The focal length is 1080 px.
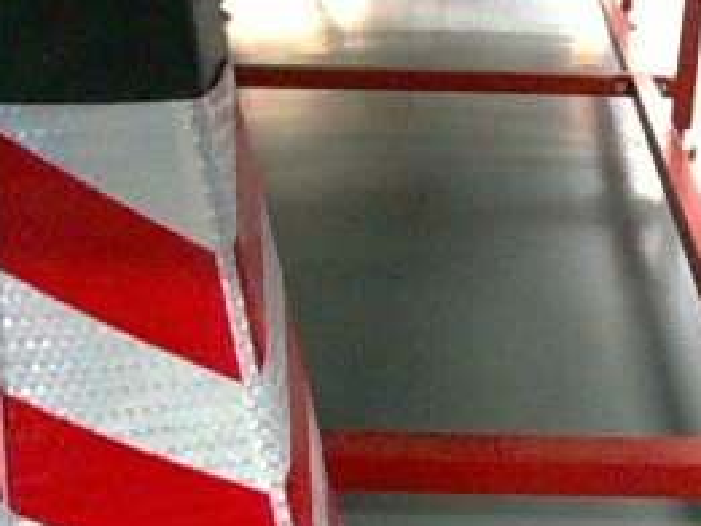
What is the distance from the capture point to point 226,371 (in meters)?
0.547

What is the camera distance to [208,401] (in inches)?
21.66

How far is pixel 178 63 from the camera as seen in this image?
20.26 inches

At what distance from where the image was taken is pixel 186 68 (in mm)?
515

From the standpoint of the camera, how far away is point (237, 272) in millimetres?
541

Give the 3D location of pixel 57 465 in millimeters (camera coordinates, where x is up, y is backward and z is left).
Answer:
(-103, -558, 146)

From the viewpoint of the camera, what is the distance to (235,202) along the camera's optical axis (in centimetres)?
55.0

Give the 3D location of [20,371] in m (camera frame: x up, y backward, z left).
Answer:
(-0.054, -0.547, 0.158)

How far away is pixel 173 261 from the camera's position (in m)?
0.532

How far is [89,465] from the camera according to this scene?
55.8 centimetres

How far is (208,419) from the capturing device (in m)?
0.553

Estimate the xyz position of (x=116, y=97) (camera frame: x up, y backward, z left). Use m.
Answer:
(0.071, -0.515, 0.101)
